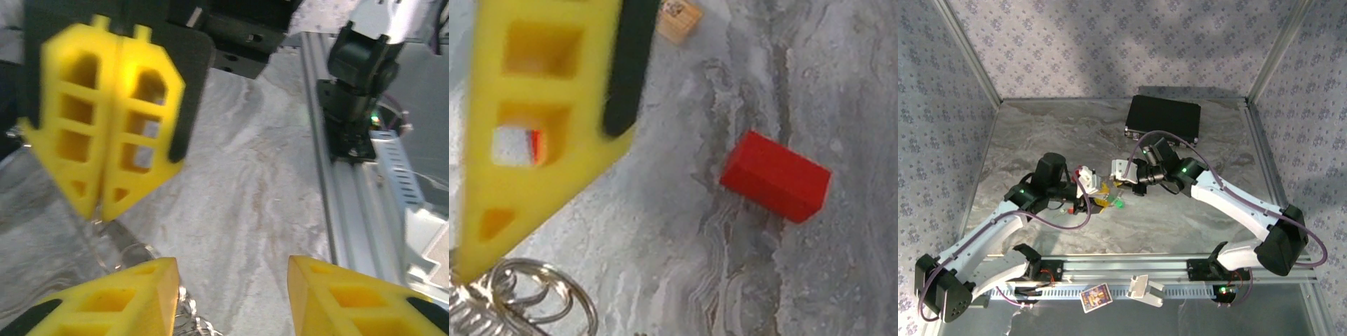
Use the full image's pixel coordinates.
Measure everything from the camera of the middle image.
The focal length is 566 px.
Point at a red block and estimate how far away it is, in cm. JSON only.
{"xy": [774, 175], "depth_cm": 34.5}
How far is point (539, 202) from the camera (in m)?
0.088
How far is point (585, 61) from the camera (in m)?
0.083
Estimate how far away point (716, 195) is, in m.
0.363
